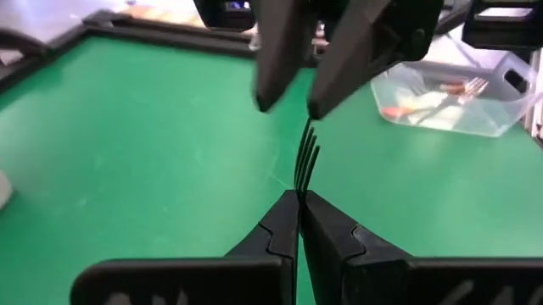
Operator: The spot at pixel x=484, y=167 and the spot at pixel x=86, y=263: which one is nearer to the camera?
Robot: spot at pixel x=86, y=263
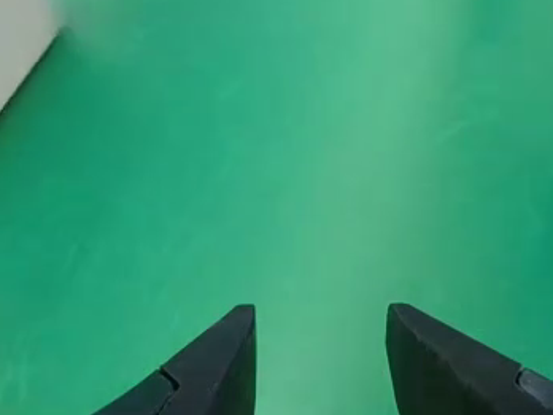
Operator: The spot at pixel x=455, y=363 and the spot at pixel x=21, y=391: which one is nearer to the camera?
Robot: spot at pixel x=455, y=363
